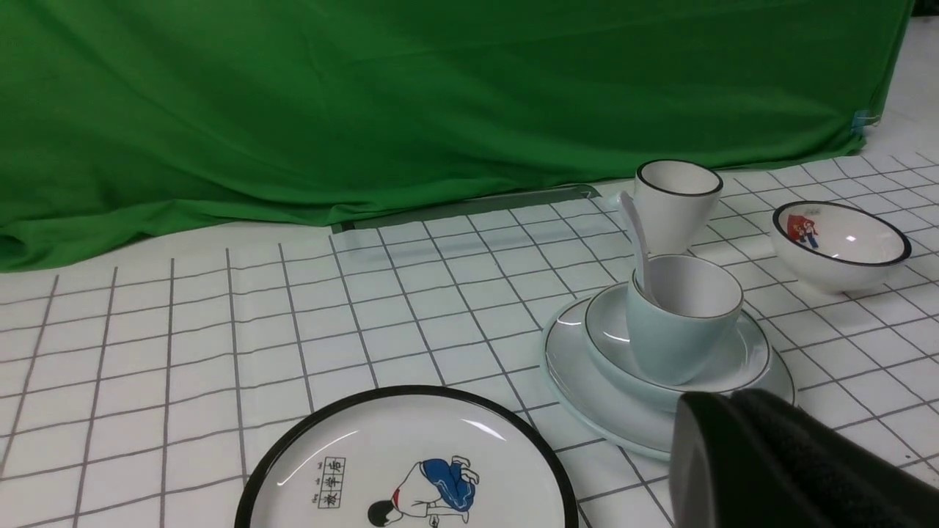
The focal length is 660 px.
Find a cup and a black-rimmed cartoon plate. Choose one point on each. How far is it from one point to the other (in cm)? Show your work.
Cup: pixel (676, 328), depth ≈ 42.9 cm
Black-rimmed cartoon plate: pixel (412, 455), depth ≈ 42.2 cm
Offset in the image plane ≈ 18.8 cm
Depth offset = 42.9 − 42.2 = 0.7 cm
Straight-line distance = √(offset in the image plane² + depth offset²) = √(18.8² + 0.7²) = 18.8 cm
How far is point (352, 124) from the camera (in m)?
0.656
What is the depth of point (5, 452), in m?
0.419
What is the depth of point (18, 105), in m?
0.571
